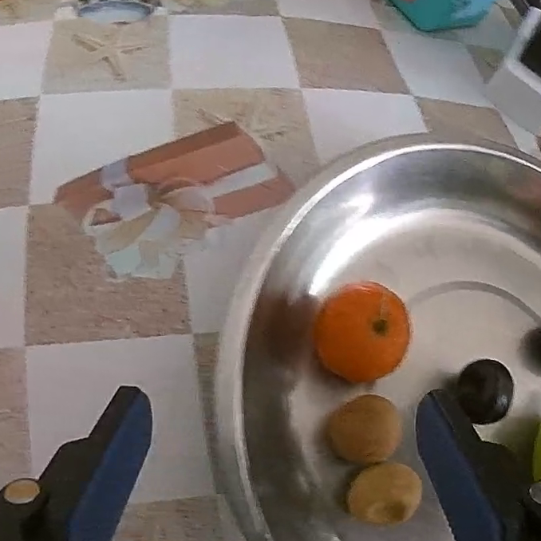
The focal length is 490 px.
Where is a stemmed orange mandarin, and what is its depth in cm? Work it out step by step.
Position in the image: (361, 331)
Edges: (337, 378), (386, 286)
Size in the image = √((386 - 337)² + (378 - 286)²) = 104 px
Physical size ≈ 3.7 cm
Distance from the camera = focal length · physical size / size in the image = 490 · 3.7 / 104 = 17.4 cm
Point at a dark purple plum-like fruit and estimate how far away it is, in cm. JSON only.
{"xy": [484, 391], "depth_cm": 17.4}
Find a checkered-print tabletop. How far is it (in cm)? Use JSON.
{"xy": [128, 102], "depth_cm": 21.8}
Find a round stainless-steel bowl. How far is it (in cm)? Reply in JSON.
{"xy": [399, 182], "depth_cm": 20.4}
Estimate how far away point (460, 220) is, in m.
0.223
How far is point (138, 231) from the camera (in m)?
0.194
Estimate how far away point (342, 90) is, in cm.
24.8
